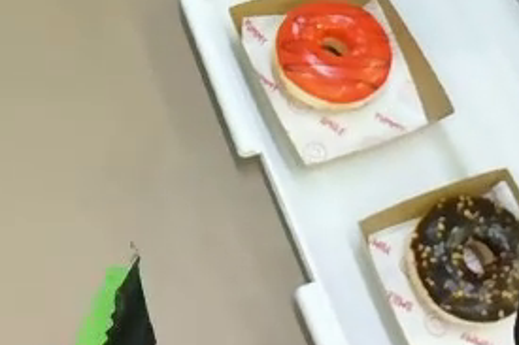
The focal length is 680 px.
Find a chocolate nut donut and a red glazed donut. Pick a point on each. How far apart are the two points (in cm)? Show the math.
Chocolate nut donut: at (470, 246), depth: about 45.2 cm
Red glazed donut: at (331, 46), depth: about 52.2 cm
Difference in the image plane: about 17.0 cm
Depth difference = 52.2 - 45.2 = 7.0 cm
Distance = sqrt(difference in the image plane^2 + depth difference^2) = sqrt(17.0^2 + 7.0^2) = 18.4 cm
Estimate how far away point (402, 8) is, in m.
0.583
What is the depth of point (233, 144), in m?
0.493
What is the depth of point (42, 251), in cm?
42.4
